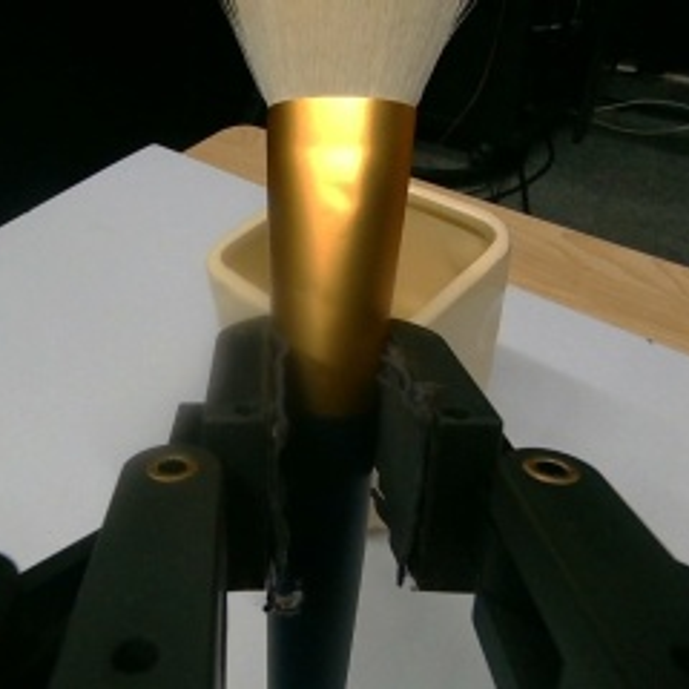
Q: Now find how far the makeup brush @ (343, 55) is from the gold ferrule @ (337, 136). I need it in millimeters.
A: 10
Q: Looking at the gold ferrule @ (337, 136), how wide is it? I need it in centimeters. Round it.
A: 2
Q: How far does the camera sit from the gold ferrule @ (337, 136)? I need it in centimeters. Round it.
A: 8
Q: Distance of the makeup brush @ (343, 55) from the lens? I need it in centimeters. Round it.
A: 8
